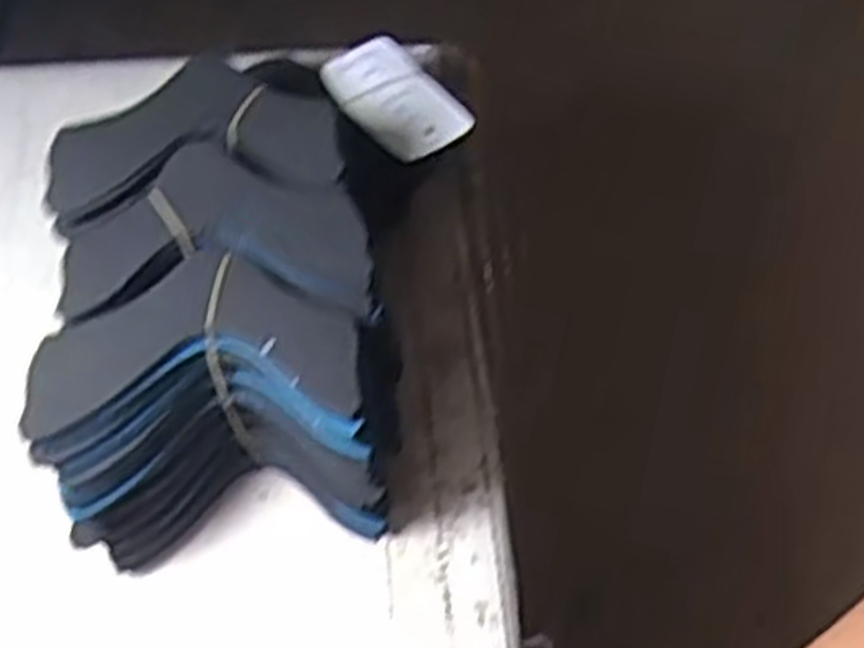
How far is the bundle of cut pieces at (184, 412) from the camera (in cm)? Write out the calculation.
Edge pixels: (21, 414), (396, 414)
Real span: about 19.7 cm
Apparent span = 396 - 21 = 375 px
Focal length: about 1090 px
Depth = focal length * real span / apparent span = 1090 * 19.7 / 375 = 57.3 cm
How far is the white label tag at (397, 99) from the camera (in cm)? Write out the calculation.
Edge pixels: (344, 51), (442, 152)
Real span: about 8.9 cm
Apparent span = sqrt((442 - 344)^2 + (152 - 51)^2) = 141 px
Depth = focal length * real span / apparent span = 1090 * 8.9 / 141 = 68.8 cm
